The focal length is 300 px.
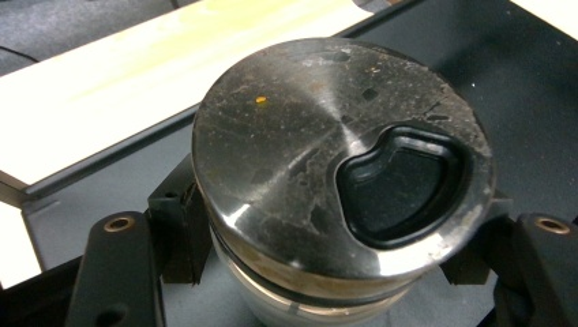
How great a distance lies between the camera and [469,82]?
0.246 m

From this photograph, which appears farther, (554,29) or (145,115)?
(554,29)

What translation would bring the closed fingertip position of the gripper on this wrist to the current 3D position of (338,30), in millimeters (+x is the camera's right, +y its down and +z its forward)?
(38, -133, 167)

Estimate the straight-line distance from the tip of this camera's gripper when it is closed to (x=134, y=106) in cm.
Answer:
17.7

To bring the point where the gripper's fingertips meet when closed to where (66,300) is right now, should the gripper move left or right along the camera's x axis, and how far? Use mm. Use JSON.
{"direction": "left", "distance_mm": 61}

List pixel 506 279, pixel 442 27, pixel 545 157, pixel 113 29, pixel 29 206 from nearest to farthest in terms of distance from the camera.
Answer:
pixel 506 279
pixel 29 206
pixel 545 157
pixel 442 27
pixel 113 29

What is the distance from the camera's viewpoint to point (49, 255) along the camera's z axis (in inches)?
6.74

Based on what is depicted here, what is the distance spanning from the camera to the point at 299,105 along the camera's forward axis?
7.3 cm

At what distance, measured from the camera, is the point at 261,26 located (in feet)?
0.907

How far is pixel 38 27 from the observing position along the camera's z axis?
3.902ft

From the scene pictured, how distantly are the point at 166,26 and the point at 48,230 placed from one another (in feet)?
0.632

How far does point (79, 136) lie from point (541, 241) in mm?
252

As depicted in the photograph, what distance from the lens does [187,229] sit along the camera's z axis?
0.078 m

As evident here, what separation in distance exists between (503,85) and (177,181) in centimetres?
27.5

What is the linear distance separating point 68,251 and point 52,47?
135.3 cm

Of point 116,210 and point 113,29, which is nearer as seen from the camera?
point 116,210

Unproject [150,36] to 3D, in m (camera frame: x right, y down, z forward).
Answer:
(-0.122, -0.113, 0.261)

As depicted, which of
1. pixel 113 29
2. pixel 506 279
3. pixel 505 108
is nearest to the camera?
pixel 506 279

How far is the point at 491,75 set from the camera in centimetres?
25.0

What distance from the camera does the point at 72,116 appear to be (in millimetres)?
216

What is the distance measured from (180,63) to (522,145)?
0.902 ft

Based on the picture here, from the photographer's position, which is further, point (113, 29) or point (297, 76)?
point (113, 29)

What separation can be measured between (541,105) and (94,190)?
33.8 cm

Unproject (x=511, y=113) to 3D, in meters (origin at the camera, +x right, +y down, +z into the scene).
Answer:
(0.177, -0.039, 0.230)

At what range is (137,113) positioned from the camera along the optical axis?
22.1 cm

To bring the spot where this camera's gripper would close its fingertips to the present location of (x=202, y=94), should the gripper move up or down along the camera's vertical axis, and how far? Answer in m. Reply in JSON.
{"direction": "up", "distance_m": 0.061}

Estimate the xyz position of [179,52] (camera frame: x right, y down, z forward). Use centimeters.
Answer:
(-9.4, -9.6, 25.4)
